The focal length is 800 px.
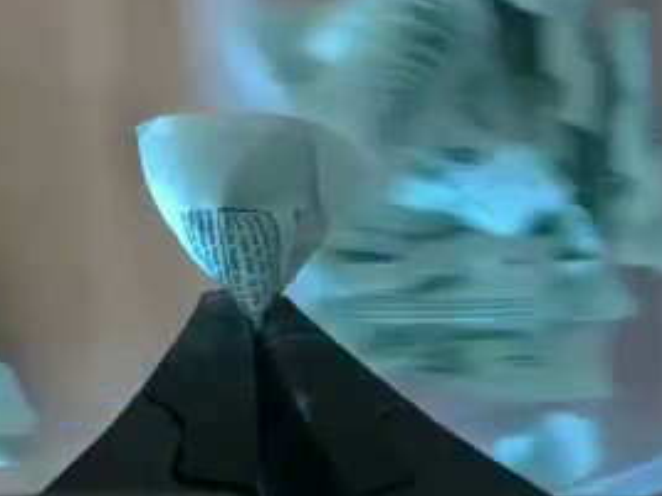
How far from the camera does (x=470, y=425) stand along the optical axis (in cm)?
19.8

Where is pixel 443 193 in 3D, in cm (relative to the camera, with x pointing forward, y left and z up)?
(16.8, -2.2, 1.1)

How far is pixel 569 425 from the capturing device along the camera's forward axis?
0.203 metres

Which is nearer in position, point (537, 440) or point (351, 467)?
point (351, 467)

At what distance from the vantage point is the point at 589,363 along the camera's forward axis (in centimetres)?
20.7

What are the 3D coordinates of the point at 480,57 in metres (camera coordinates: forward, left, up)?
(0.166, -0.029, 0.038)

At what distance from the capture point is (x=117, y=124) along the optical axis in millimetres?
168

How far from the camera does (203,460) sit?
0.064m

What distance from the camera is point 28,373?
0.169 meters

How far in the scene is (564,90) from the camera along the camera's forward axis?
0.568 ft

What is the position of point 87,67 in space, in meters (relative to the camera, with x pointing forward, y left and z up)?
(0.165, 0.052, 0.039)

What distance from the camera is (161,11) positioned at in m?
0.168

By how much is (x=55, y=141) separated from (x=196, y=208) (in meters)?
0.075

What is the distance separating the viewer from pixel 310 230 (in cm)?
11.2

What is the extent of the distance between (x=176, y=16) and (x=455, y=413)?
0.365 feet

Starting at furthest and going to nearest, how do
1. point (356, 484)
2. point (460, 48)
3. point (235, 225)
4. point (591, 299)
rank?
1. point (591, 299)
2. point (460, 48)
3. point (235, 225)
4. point (356, 484)

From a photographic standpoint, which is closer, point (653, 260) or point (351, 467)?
point (351, 467)

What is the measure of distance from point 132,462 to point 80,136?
0.387 ft

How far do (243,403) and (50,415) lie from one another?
112mm

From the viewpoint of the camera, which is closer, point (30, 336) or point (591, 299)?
point (30, 336)

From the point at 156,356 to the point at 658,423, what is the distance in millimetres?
125

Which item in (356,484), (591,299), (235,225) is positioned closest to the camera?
(356,484)

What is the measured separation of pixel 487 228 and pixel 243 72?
62 millimetres
